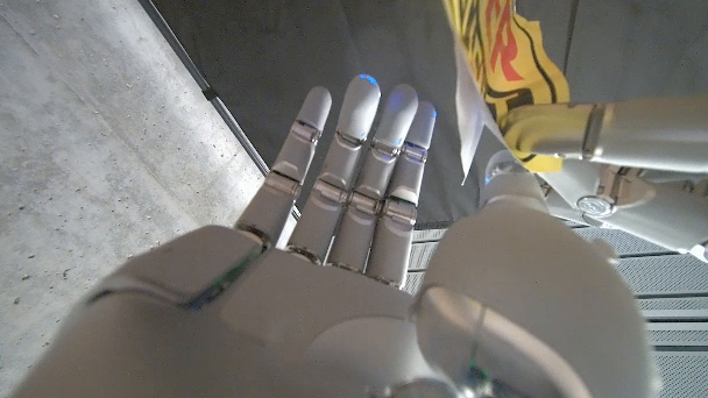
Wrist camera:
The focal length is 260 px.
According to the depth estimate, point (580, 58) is 469 mm from the camera.
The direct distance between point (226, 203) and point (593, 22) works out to 890 mm.
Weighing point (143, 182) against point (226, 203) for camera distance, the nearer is point (143, 182).
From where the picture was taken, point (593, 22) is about 434 mm away.
